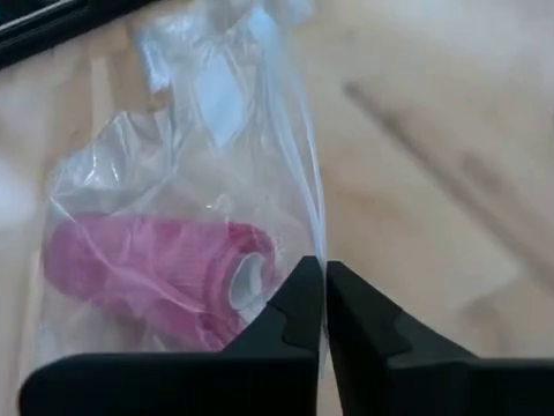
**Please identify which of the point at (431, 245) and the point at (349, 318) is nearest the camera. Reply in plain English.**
Looks like the point at (349, 318).

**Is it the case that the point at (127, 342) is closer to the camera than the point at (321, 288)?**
no

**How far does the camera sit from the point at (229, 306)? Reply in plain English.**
About 16.5 centimeters.

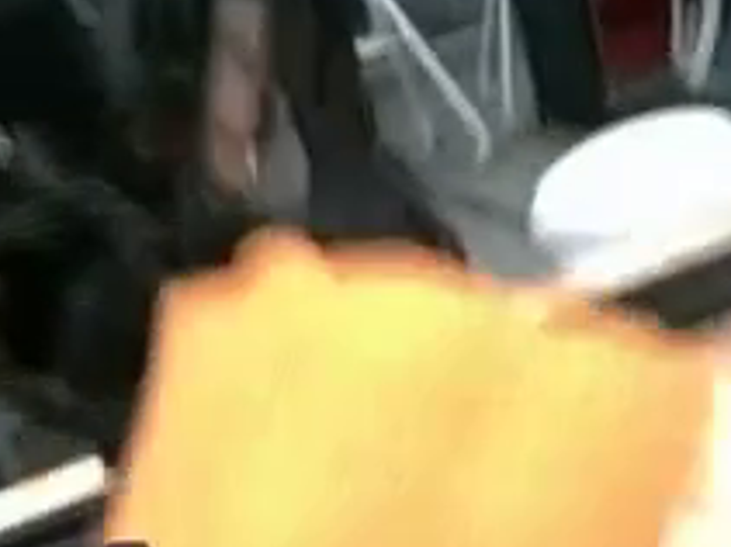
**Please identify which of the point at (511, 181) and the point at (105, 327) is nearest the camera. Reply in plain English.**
Looks like the point at (105, 327).

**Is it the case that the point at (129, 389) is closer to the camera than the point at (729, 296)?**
yes

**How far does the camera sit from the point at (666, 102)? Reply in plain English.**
About 414.7 centimeters.

